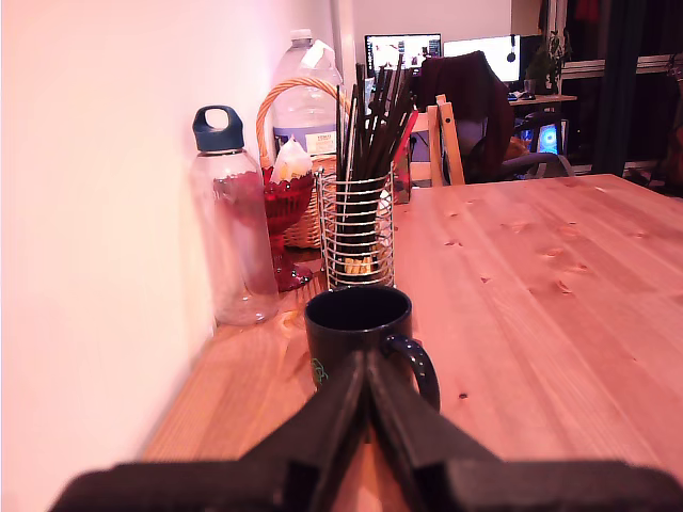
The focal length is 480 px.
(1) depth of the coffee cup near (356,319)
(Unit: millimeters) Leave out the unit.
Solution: 415
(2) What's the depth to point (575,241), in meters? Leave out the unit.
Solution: 0.779
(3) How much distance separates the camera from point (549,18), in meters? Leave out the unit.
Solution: 3.552
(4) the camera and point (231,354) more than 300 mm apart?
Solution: yep
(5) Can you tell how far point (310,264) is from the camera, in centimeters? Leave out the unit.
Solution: 73.9
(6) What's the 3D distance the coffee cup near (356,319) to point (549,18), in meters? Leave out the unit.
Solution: 3.924
